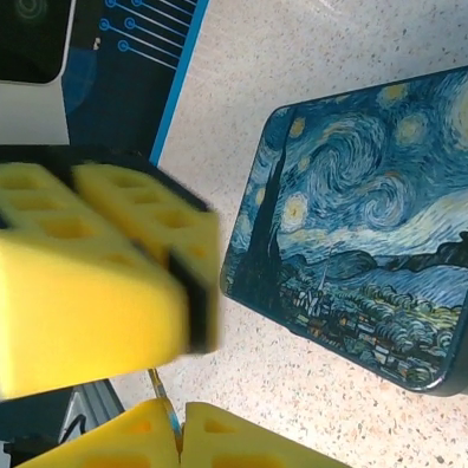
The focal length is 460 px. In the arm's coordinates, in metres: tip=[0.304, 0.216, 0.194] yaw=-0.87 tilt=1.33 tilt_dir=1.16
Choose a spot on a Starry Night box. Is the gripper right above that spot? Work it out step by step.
Starry Night box: pixel (391, 238)
Going straight down, the gripper lands at: (181, 427)
Gap right in the image ~ -0.009 m (measured in the arm's xy plane; from this camera angle, the point appears right of the landing spot)
Gap up in the image ~ 0.091 m
Image right, in the arm's axes = (cos(yaw), sin(yaw)) = (cos(-0.87), sin(-0.87)) = (0.645, -0.764)
Image up, in the arm's axes = (-sin(yaw), cos(yaw)) = (0.764, 0.645)
Move = gap right * image right + gap up * image up = -0.009 * (0.645, -0.764) + 0.091 * (0.764, 0.645) = (0.064, 0.066) m
Target = tip + move = (0.304, 0.216) + (0.064, 0.066) = (0.368, 0.282) m
Distance to move = sqrt(0.064**2 + 0.066**2) = 0.092 m
Lined up (within 0.02 m)? 0.092 >= 0.02, so no
